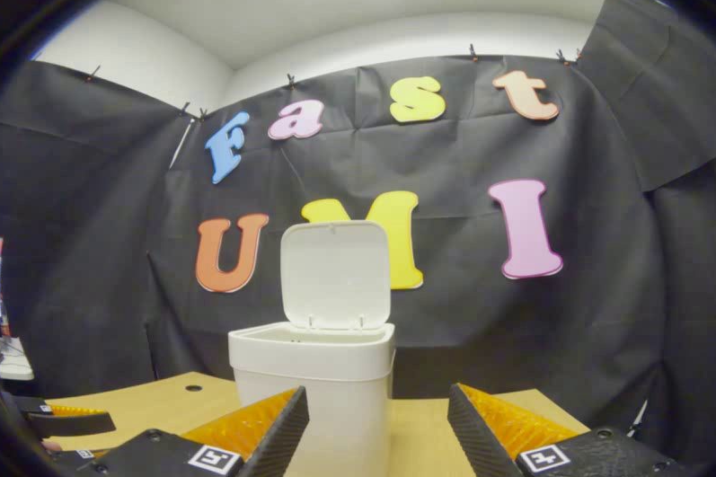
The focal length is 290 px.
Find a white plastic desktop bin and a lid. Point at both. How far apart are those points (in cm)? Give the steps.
White plastic desktop bin: at (326, 351), depth ~ 29.6 cm
Lid: at (334, 252), depth ~ 48.3 cm
Difference across the image ~ 13.3 cm
Depth difference = 48.3 - 29.6 = 18.7 cm
Distance = sqrt(difference across the image**2 + depth difference**2) = sqrt(13.3**2 + 18.7**2) = 22.9 cm
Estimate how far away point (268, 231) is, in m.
0.875
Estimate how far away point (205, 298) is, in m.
0.877
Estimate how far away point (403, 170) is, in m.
0.815
